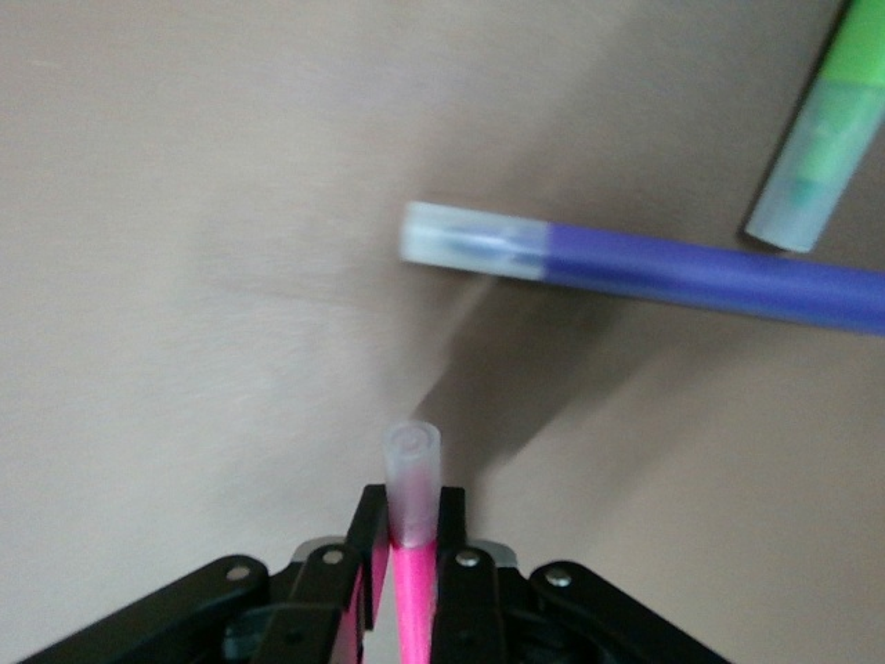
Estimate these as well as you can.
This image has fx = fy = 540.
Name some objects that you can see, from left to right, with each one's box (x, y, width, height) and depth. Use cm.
- blue marker: [400, 202, 485, 134], 13.5 cm
- green marker: [745, 0, 140, 252], 11.6 cm

